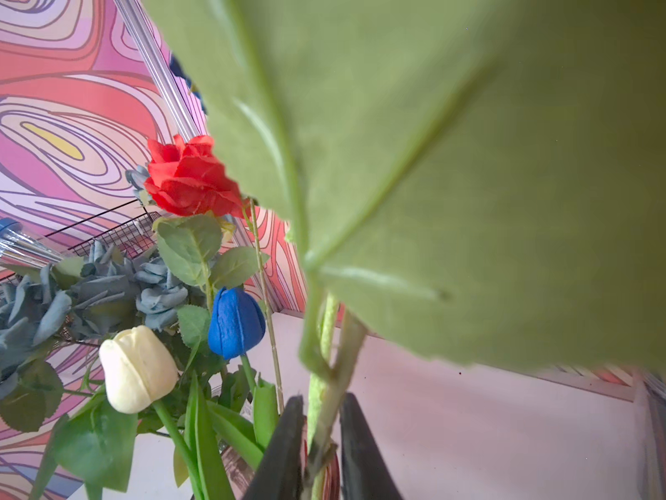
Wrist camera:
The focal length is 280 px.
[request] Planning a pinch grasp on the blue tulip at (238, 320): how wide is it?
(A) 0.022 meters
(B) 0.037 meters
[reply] B
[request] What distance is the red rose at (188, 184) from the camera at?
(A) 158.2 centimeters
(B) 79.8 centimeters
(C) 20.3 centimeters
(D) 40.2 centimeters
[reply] C
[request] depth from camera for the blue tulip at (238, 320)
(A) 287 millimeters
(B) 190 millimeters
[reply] B
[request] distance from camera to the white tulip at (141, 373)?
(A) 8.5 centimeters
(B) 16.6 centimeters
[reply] B
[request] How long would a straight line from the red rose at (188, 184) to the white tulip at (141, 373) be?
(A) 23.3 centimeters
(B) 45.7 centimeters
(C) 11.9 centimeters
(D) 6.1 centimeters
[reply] C
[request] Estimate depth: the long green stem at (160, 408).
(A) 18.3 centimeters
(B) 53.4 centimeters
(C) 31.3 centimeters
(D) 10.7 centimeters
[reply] A
